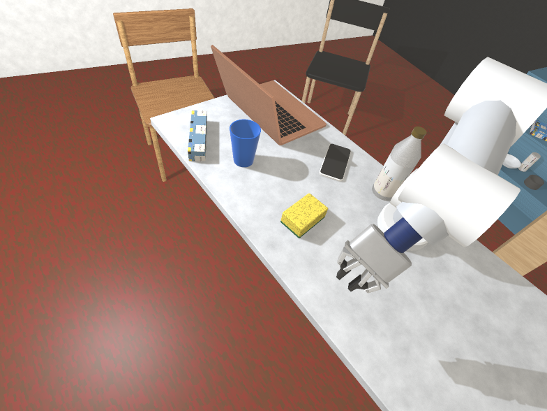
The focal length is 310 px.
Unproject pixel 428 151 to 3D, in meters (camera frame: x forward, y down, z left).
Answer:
(2.578, -0.451, -1.296)

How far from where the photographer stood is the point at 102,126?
7.532 ft

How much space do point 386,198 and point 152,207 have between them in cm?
148.0

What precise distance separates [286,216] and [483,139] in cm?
42.5

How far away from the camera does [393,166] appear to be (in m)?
0.785

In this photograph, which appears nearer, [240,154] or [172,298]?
[240,154]

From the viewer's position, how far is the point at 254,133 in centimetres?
85.7

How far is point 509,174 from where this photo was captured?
2050 millimetres

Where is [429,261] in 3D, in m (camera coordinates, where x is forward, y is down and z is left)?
(0.759, 0.137, -0.384)

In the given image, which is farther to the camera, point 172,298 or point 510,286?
point 172,298

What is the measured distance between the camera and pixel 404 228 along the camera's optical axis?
0.465 m

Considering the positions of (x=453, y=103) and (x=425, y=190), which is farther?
(x=453, y=103)

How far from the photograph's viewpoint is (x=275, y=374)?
1407 millimetres

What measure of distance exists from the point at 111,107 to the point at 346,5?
1.917 meters

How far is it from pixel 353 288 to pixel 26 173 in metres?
2.228

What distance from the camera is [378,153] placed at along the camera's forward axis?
2.483 metres

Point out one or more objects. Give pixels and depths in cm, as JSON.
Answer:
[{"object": "laptop", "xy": [264, 104], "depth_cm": 85.9}, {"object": "box", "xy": [197, 136], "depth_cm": 88.8}, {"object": "bottle", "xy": [399, 165], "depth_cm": 77.0}, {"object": "cup", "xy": [244, 145], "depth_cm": 81.0}]

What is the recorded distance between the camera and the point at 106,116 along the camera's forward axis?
7.786 feet
